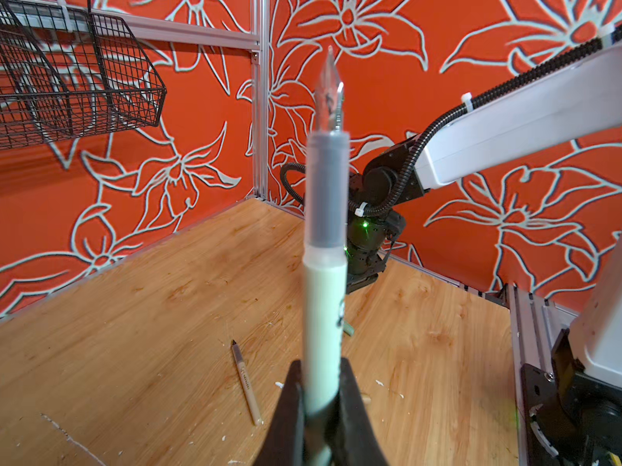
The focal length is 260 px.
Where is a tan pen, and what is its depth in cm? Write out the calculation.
Pixel: (247, 383)
Endpoints: (233, 340), (258, 425)
Apparent size = √((258 - 233)² + (425 - 340)²) = 89 px
Actual size ≈ 11.9 cm
Distance from the camera = focal length × actual size / apparent size = 260 × 11.9 / 89 = 34.8 cm
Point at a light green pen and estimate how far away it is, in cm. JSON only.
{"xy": [325, 290], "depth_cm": 6.6}
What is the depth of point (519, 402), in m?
0.388
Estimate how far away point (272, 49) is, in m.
0.687
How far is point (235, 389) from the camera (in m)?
0.361
